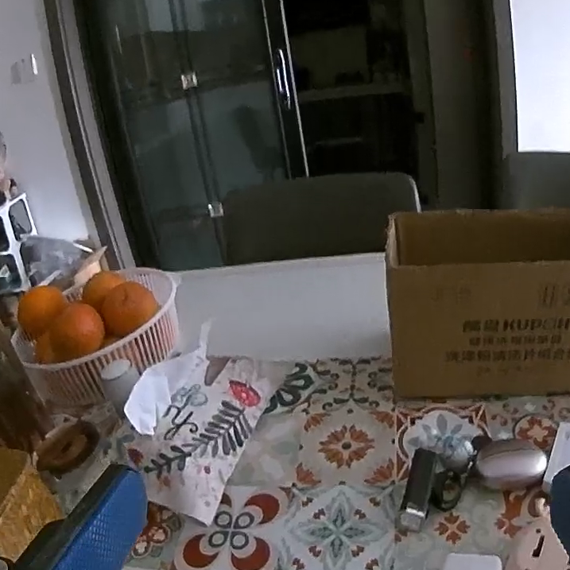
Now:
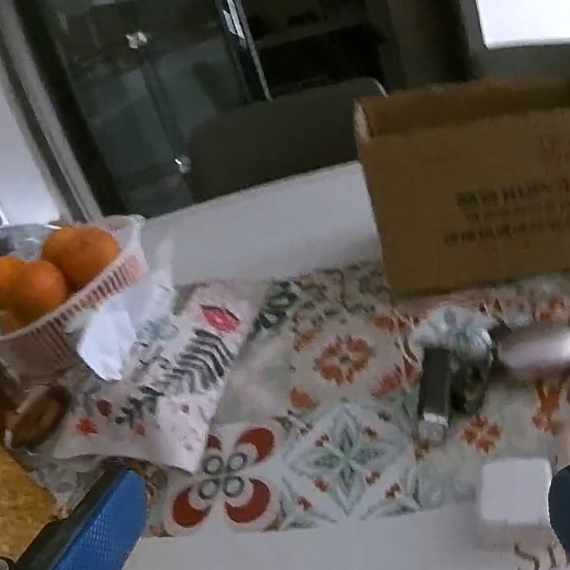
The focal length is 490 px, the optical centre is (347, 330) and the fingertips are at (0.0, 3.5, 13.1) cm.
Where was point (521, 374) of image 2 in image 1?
[492, 482]
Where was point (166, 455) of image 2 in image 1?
[186, 507]
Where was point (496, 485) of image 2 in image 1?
out of view
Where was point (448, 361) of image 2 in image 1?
[434, 463]
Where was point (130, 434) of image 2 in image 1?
[156, 483]
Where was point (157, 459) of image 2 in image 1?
[176, 508]
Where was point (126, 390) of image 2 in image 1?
[158, 446]
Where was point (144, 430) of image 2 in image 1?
[169, 482]
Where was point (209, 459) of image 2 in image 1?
[220, 514]
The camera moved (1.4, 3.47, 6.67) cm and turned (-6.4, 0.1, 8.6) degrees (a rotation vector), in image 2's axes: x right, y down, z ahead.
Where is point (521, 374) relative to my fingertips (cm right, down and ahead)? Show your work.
Same point in image 1: (492, 482)
Lens distortion: too large to triangulate
Estimated depth ≈ 32.6 cm
Right of the camera ≈ 12.1 cm
Down from the camera ≈ 3.1 cm
From the fingertips = (right, down, depth) - fingertips = (12.1, 3.1, 32.6) - (0.0, 3.5, 13.1) = (12.1, -0.4, 19.5) cm
Between the fingers? no
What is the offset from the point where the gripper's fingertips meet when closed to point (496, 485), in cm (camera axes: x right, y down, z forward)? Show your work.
Same point in image 1: out of view, so can't triangulate
Estimated depth ≈ 25.3 cm
Right of the camera ≈ 8.3 cm
Down from the camera ≈ 8.6 cm
From the fingertips = (right, down, depth) - fingertips = (8.3, 8.6, 25.3) - (0.0, 3.5, 13.1) = (8.3, 5.1, 12.2) cm
Between the fingers? no
